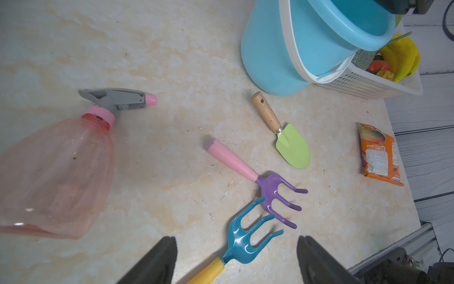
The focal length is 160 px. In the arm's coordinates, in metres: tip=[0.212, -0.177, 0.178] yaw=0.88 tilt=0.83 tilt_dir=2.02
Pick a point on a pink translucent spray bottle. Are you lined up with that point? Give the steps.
Pink translucent spray bottle: at (57, 168)
Going straight down, the gripper lands at: (187, 213)
Offset right in the picture ≈ -0.129 m
Offset up in the picture ≈ 0.048 m
Picture right, in the arm's axes = (cos(yaw), sin(yaw)) = (cos(0.88), sin(0.88)) = (0.637, 0.771)
Picture up, in the arm's axes = (-sin(yaw), cos(yaw)) = (-0.771, 0.637)
Move = offset right · picture right + offset up · picture up = -0.129 · (0.637, 0.771) + 0.048 · (-0.771, 0.637) = (-0.119, -0.069) m
New position = tip + move = (0.212, -0.177) + (-0.119, -0.069) = (0.093, -0.246) m
Length of the move = √((-0.119)² + (-0.069)²) = 0.138 m
Lined up (within 0.02 m)? 0.138 ≥ 0.02, so no
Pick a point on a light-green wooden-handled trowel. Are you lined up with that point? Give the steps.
Light-green wooden-handled trowel: at (292, 147)
Going straight down, the gripper lands at: (187, 213)
Offset right in the picture ≈ 0.210 m
Offset up in the picture ≈ 0.118 m
Picture right, in the arm's axes = (cos(yaw), sin(yaw)) = (cos(0.88), sin(0.88)) = (0.637, 0.771)
Picture up, in the arm's axes = (-sin(yaw), cos(yaw)) = (-0.771, 0.637)
Move = offset right · picture right + offset up · picture up = 0.210 · (0.637, 0.771) + 0.118 · (-0.771, 0.637) = (0.043, 0.237) m
New position = tip + move = (0.212, -0.177) + (0.043, 0.237) = (0.255, 0.060) m
Length of the move = √(0.043² + 0.237²) = 0.241 m
Lined up (within 0.02 m)? 0.241 ≥ 0.02, so no
